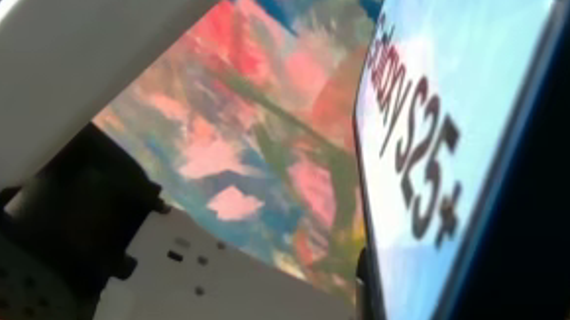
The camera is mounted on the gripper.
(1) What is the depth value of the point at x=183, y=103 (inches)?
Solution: It's roughly 48.5 in from the lens.
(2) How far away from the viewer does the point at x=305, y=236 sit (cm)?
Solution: About 139.6 cm.
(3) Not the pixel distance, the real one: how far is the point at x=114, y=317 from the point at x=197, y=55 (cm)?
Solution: Close to 84.3 cm.
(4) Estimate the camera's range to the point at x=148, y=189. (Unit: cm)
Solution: Estimated at 36.5 cm.
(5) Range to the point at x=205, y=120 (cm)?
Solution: It's 124.4 cm away.
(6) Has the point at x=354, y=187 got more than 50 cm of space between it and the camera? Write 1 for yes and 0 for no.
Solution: 1
